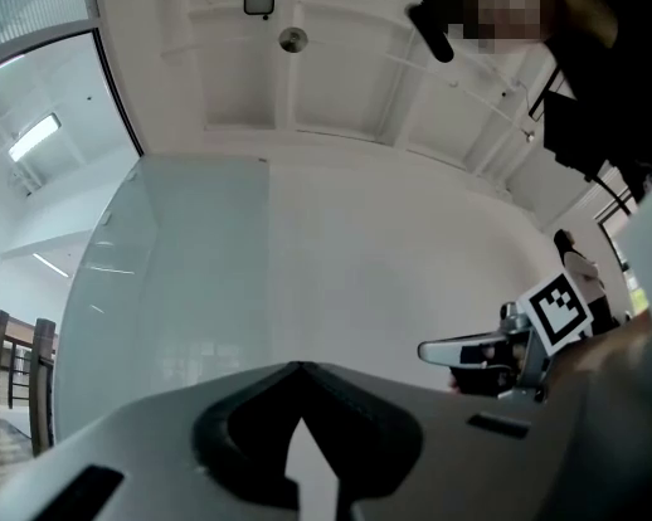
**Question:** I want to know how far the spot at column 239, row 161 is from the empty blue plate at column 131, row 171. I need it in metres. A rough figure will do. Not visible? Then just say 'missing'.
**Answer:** missing

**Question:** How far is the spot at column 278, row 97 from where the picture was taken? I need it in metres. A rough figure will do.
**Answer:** ~1.7 m

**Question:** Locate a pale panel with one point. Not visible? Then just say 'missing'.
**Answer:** column 173, row 288

